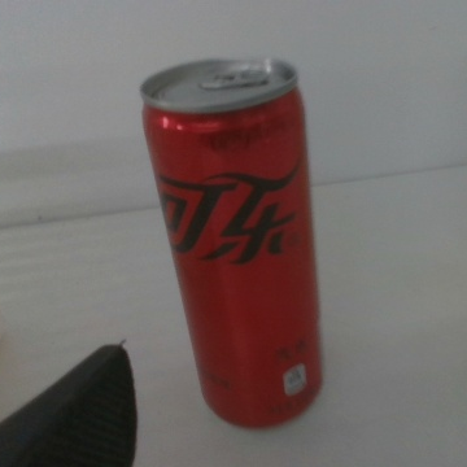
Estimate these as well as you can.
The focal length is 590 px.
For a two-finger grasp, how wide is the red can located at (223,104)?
About 2.0 inches.
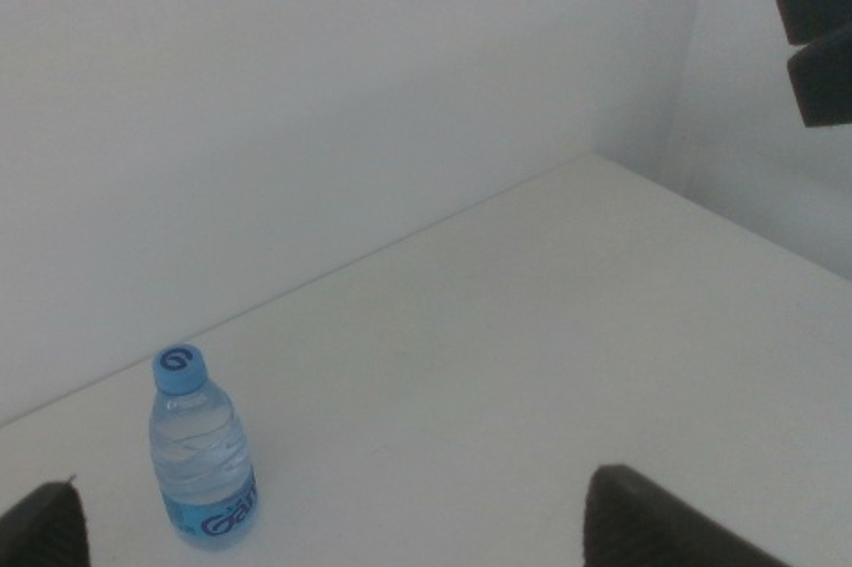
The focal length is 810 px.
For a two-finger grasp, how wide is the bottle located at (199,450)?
About 2.4 inches.
